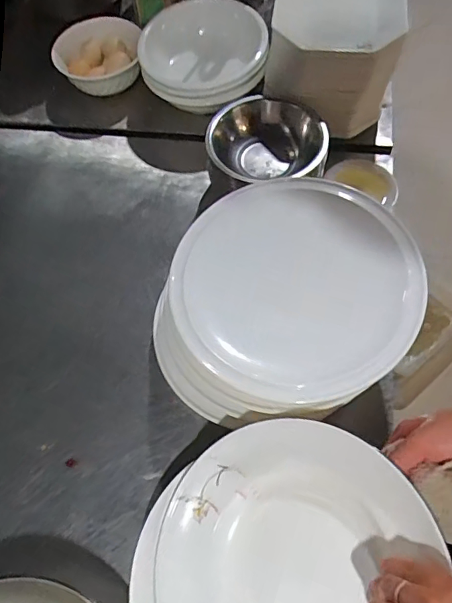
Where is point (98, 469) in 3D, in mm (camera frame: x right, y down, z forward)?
(-167, 219, 627)

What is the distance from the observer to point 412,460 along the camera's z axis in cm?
44.9

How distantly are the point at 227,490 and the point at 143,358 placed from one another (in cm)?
22.4

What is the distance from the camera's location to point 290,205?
62.4 centimetres

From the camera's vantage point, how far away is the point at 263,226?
2.004ft

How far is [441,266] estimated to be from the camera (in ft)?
5.16

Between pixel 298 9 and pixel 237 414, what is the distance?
28.85 inches

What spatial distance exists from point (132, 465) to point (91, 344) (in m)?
0.19

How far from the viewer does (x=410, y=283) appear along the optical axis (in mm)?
561

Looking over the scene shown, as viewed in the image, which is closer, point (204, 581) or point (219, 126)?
point (204, 581)

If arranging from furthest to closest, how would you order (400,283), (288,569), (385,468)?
(400,283) > (288,569) > (385,468)

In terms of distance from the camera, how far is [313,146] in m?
0.75

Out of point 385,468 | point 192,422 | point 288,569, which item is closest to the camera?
point 385,468

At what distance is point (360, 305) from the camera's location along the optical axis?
565 mm

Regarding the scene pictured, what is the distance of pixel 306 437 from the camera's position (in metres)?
0.51

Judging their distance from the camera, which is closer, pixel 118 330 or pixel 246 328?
pixel 246 328

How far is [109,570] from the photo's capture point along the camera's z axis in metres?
0.57

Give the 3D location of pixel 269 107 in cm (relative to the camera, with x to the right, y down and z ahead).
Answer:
(6.8, -30.6, 75.7)

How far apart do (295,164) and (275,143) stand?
0.05 meters

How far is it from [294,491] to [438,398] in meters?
1.08

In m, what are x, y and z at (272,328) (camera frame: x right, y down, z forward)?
(0.054, 0.031, 0.554)

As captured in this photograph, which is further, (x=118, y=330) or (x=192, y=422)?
(x=118, y=330)

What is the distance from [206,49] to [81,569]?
0.84 meters
